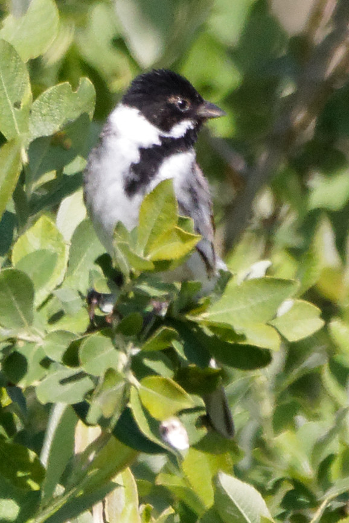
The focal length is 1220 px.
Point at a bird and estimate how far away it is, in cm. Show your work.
Location: (150, 162)
Endpoints: (137, 78), (225, 437)
Size in the image = √((225 - 137)² + (437 - 78)²) = 370 px
True size ≈ 13.0 cm
Distance from the camera = focal length · true size / size in the image = 1220 · 13.0 / 370 = 42.9 cm
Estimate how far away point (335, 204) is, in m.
0.46
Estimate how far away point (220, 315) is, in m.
0.30
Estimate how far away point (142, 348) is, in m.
0.29
